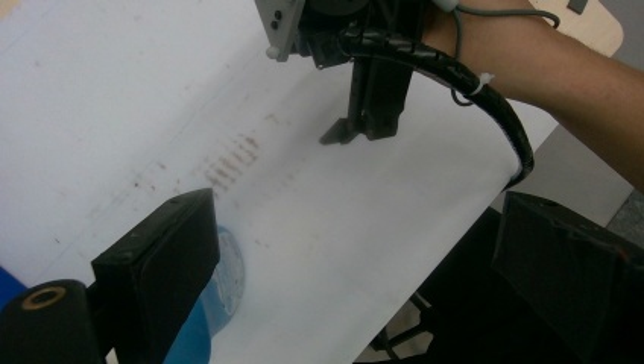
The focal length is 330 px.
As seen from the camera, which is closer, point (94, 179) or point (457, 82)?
point (457, 82)

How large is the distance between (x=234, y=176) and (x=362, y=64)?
192mm

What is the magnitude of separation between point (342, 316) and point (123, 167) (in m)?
0.28

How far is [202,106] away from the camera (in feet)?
1.13

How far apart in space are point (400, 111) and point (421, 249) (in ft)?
0.63

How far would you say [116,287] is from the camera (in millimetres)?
61

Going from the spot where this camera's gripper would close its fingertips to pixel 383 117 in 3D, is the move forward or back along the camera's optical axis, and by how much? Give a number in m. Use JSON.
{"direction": "forward", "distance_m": 0.109}

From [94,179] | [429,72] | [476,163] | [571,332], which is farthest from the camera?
[476,163]

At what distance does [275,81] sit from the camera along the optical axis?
351 millimetres

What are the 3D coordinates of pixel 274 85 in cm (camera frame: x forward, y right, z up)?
(35.1, -5.1, 10.3)

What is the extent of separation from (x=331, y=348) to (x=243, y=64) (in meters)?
0.32

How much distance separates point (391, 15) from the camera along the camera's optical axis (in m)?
0.17

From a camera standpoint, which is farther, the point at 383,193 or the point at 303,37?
the point at 383,193

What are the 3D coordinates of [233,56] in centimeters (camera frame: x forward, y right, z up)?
(34.7, -9.4, 13.3)

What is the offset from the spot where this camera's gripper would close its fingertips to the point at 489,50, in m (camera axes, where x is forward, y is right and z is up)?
(0.078, 0.088, 0.084)

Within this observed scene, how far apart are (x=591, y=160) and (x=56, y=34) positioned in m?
1.33

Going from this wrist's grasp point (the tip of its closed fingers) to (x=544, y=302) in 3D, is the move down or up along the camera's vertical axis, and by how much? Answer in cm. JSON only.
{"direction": "down", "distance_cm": 2.1}

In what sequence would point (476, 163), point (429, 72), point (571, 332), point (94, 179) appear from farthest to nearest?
point (476, 163)
point (94, 179)
point (429, 72)
point (571, 332)

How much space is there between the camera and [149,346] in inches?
2.54

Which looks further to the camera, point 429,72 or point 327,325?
point 327,325

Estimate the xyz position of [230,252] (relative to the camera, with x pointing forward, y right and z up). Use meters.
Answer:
(0.344, -0.096, -0.073)

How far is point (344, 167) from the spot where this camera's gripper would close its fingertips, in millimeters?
243

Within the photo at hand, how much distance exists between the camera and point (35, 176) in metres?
0.33

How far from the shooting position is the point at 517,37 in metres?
0.19

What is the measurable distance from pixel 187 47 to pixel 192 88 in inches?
1.72

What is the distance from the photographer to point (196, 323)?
0.19 m

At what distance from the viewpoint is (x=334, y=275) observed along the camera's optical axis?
0.35 meters
